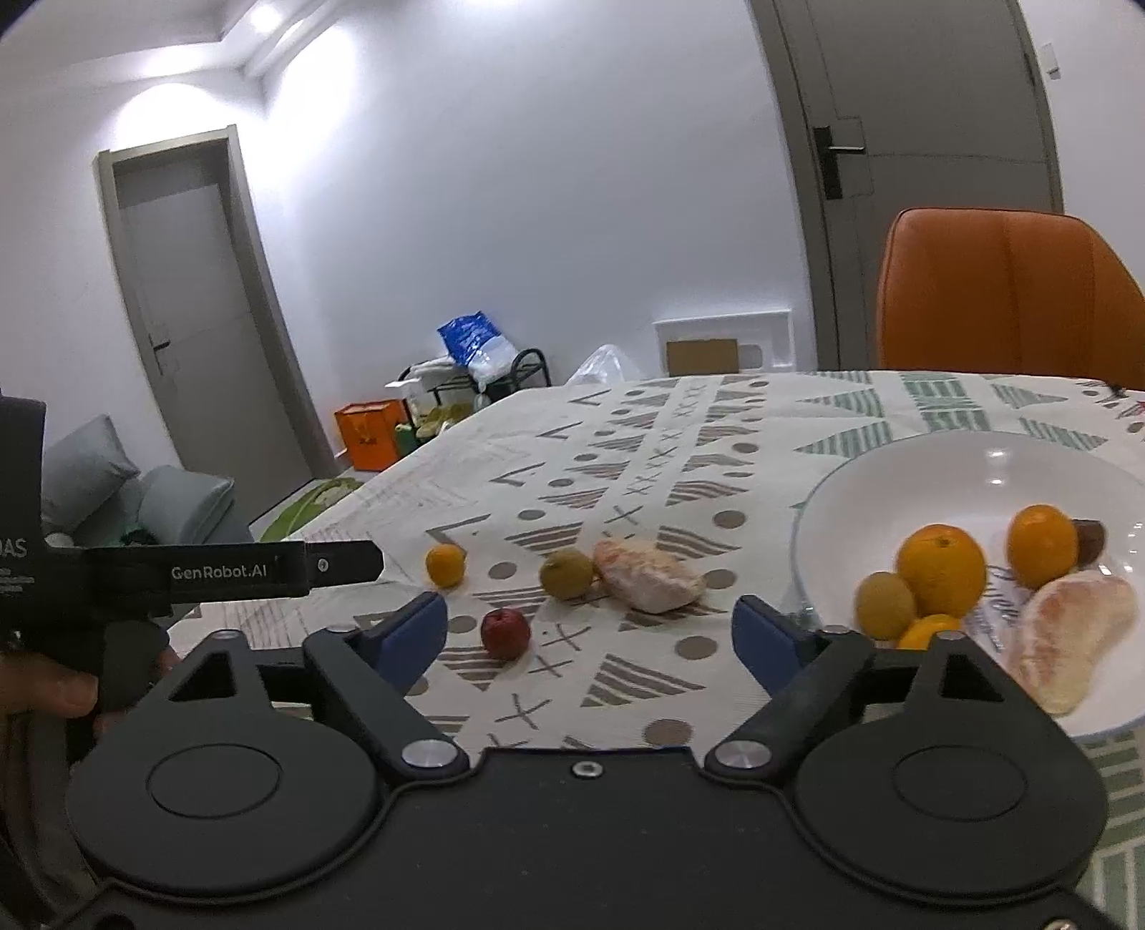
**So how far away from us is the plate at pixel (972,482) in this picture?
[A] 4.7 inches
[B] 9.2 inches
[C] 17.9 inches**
B

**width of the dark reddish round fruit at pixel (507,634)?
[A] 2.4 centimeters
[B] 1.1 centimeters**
A

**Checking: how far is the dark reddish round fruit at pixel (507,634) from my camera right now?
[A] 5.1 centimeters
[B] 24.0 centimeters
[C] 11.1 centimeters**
B

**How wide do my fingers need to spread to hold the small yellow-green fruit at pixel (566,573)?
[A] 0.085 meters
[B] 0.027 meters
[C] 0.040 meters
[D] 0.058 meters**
B

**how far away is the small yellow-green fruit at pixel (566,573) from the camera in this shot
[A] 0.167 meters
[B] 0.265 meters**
B

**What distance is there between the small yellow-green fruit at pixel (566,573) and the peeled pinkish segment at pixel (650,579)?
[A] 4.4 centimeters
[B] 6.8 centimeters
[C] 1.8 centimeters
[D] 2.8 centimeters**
A

